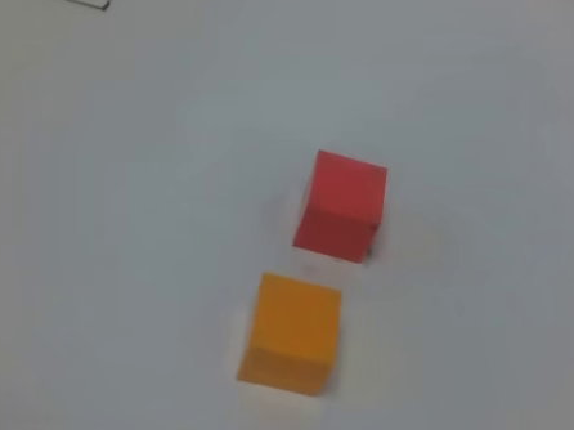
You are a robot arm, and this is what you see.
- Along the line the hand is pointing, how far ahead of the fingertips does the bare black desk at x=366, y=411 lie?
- no bare black desk in this image
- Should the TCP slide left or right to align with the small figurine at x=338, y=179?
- small figurine not found
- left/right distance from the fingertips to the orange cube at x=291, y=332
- right by 0.018 metres
